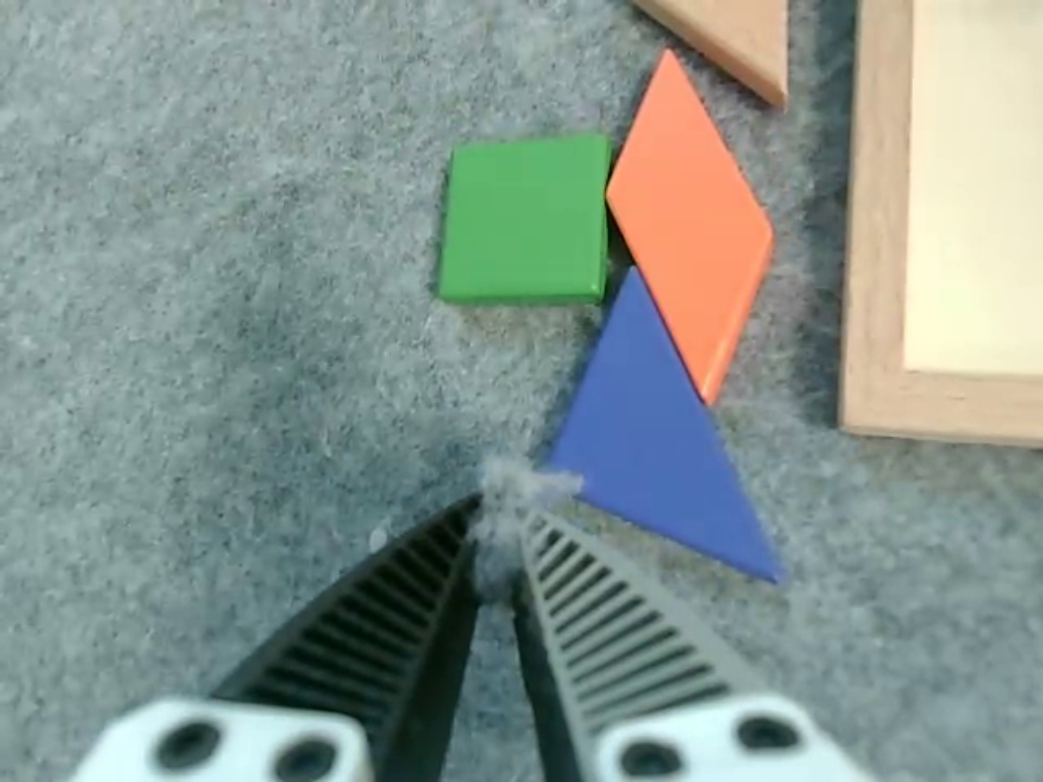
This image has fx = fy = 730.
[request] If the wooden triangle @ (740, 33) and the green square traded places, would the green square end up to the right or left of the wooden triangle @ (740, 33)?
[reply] Right
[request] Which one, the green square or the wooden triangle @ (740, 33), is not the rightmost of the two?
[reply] The green square
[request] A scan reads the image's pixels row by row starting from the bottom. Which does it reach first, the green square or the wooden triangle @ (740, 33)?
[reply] The green square
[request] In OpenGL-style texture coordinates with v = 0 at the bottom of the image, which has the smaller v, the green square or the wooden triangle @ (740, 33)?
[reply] The green square
